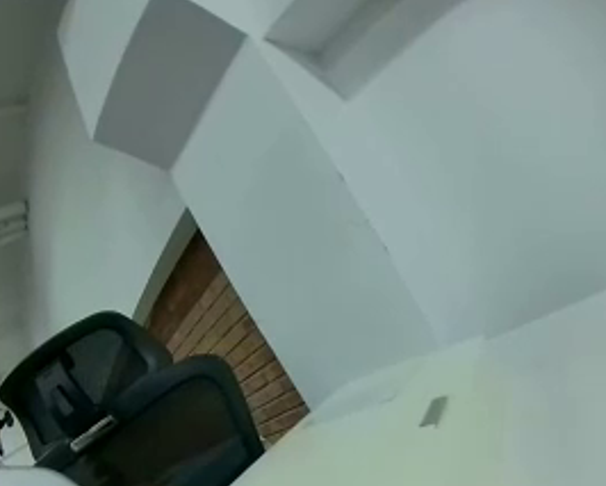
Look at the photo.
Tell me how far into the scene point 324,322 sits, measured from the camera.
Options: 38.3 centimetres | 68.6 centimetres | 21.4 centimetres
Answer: 68.6 centimetres
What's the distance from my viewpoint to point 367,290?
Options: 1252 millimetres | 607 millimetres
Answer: 607 millimetres
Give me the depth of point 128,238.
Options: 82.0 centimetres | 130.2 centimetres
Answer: 130.2 centimetres
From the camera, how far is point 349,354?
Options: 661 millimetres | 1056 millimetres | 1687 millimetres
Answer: 661 millimetres
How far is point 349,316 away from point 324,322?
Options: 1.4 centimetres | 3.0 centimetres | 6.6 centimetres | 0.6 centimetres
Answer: 6.6 centimetres
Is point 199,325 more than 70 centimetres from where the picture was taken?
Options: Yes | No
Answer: Yes
